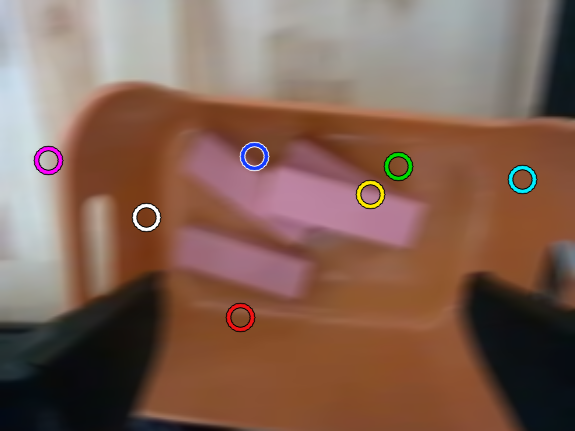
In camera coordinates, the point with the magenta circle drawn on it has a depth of 22.6 centimetres.
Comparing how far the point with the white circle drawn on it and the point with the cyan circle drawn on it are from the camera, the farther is the point with the white circle drawn on it.
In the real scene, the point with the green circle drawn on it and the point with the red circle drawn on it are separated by 12.7 centimetres, point to point.
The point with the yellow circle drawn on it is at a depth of 18.9 centimetres.
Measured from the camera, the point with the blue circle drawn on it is 21.8 centimetres away.
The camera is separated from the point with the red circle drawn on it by 23.9 centimetres.
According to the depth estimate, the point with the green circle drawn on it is 21.5 centimetres from the camera.
